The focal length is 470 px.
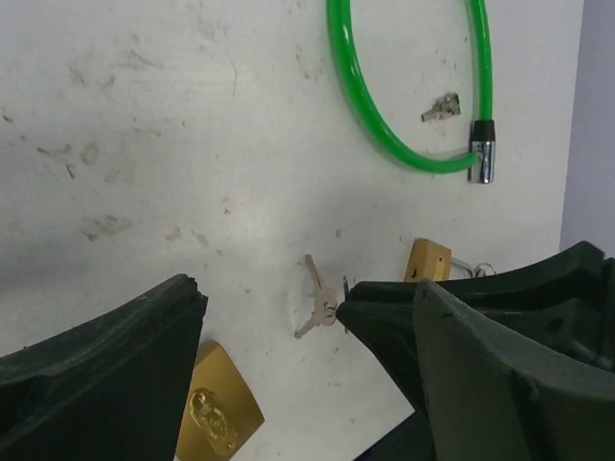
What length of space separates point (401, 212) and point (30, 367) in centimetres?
32.2

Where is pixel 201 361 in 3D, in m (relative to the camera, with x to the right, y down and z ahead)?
(-0.054, 0.068, 0.243)

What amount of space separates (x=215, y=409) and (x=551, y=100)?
21.15 inches

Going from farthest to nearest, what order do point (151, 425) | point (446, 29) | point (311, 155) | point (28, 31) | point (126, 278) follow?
1. point (446, 29)
2. point (311, 155)
3. point (126, 278)
4. point (28, 31)
5. point (151, 425)

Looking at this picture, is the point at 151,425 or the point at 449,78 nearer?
the point at 151,425

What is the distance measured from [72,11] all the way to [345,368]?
0.281m

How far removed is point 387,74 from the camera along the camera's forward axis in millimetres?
333

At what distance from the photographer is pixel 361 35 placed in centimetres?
30.8

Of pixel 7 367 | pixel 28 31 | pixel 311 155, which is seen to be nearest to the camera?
pixel 7 367

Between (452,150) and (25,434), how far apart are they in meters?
0.401

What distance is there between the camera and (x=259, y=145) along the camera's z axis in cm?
26.4

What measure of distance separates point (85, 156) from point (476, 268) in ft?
1.297

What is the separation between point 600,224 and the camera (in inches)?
26.54

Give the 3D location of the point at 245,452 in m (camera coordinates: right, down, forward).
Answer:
(-0.039, 0.139, 0.292)

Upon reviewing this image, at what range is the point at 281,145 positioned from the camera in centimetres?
27.5

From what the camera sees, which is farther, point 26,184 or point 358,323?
point 358,323

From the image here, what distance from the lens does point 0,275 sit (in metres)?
0.185

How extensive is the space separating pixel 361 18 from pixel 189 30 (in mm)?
131

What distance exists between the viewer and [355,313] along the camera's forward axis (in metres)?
0.237

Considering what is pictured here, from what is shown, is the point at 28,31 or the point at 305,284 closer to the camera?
the point at 28,31

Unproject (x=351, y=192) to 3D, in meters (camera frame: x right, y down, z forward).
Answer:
(0.031, -0.027, 0.326)

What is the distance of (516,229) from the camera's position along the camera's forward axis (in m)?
0.545

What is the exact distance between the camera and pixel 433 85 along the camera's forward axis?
376 mm
